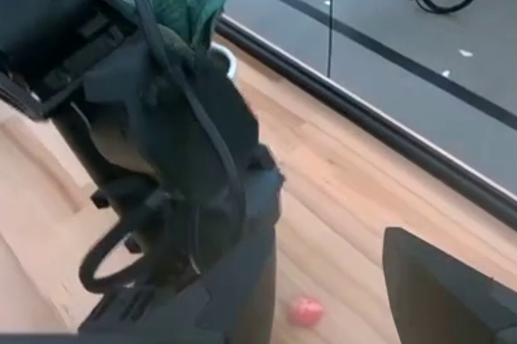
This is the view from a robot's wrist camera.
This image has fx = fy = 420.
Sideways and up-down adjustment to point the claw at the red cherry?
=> left by 0.1 inches and down by 8.2 inches
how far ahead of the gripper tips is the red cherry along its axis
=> about 9.0 inches
